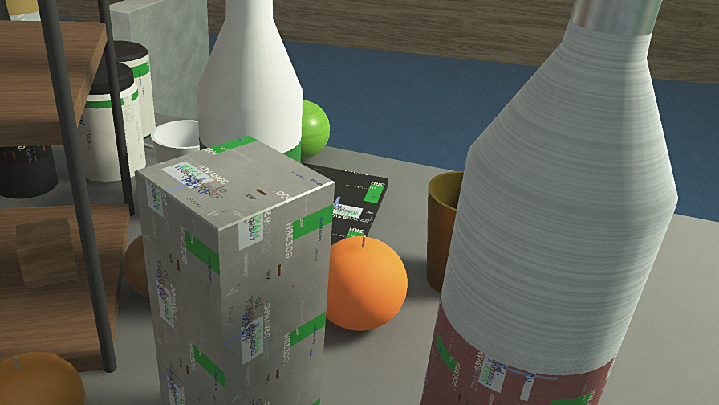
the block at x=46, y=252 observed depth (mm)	488
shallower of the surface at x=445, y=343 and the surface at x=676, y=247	surface at x=445, y=343
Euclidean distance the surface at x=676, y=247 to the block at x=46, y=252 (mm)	616
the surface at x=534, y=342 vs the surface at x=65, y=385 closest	surface at x=534, y=342
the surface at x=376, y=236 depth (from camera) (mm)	631
